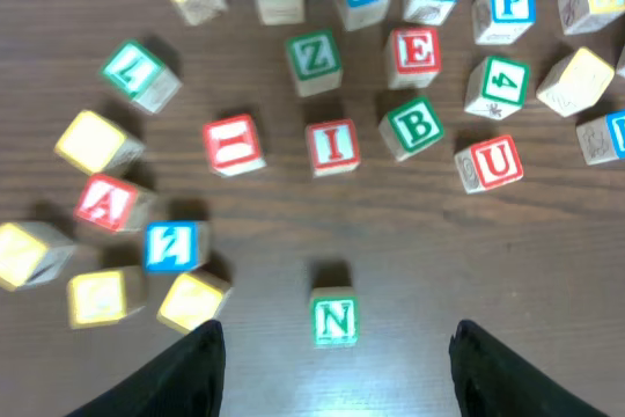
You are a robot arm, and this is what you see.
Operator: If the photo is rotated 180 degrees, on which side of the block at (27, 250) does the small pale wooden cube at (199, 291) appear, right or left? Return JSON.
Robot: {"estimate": "left"}
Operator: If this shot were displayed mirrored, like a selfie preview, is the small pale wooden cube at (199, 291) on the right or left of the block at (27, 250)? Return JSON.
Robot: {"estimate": "left"}
